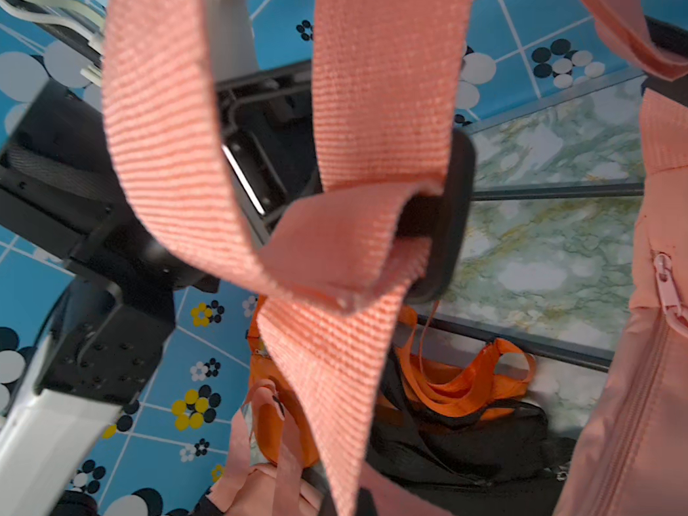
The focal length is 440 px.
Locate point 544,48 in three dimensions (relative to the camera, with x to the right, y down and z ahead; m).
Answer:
(0.267, -0.262, 0.603)

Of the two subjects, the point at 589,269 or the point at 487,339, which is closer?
the point at 589,269

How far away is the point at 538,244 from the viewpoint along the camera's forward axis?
0.55 m

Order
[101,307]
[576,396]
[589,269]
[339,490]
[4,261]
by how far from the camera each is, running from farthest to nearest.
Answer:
[4,261]
[589,269]
[576,396]
[101,307]
[339,490]

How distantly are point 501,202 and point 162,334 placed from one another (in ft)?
1.63

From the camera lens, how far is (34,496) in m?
0.29

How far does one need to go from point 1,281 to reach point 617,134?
0.91 meters

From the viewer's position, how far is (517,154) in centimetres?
63.3

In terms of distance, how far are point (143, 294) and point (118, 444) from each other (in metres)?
0.68

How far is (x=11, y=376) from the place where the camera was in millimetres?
691

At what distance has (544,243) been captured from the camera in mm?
549

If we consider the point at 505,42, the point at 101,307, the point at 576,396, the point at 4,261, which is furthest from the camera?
the point at 4,261

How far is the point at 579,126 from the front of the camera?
58.2cm

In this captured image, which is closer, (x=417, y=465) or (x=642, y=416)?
(x=642, y=416)

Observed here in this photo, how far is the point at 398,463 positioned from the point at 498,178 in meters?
0.39

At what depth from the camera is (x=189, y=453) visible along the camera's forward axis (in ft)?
2.86

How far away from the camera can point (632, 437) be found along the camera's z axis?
0.26 m

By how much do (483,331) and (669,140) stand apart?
324 mm

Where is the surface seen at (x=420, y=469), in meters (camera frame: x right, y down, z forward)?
(0.084, 0.218, 0.483)

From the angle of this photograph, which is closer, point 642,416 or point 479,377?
point 642,416

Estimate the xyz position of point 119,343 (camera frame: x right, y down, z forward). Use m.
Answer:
(-0.133, 0.047, 0.255)

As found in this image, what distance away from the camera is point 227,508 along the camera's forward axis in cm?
69.8

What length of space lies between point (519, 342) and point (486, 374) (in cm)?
5.9
